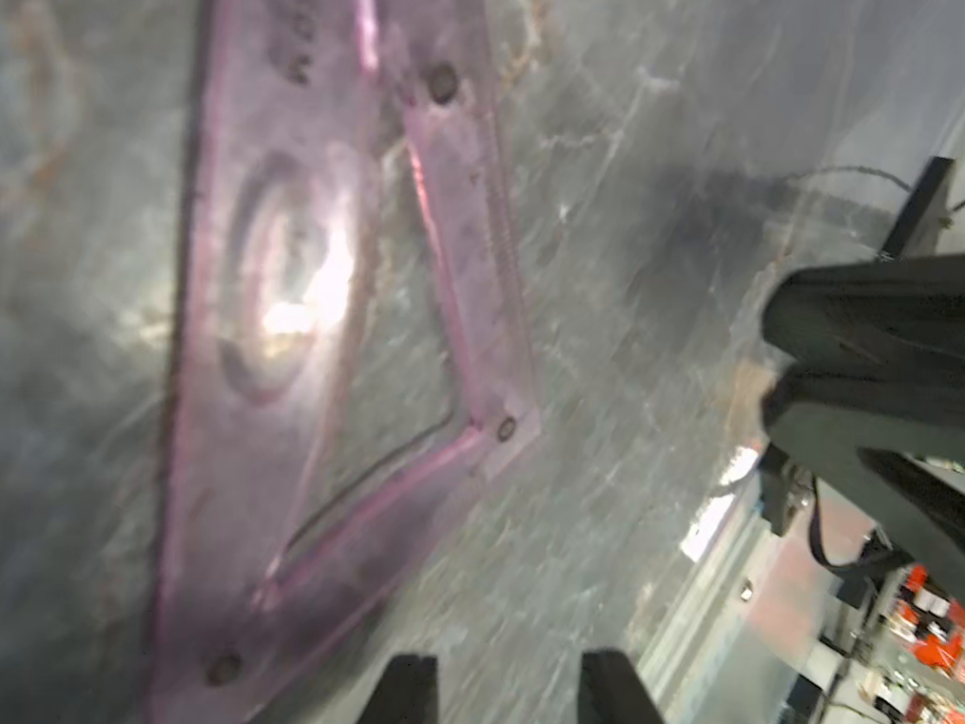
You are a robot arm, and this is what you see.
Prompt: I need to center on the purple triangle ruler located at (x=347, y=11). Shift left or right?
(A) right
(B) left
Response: B

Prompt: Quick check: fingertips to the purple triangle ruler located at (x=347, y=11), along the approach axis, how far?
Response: 0.6 cm

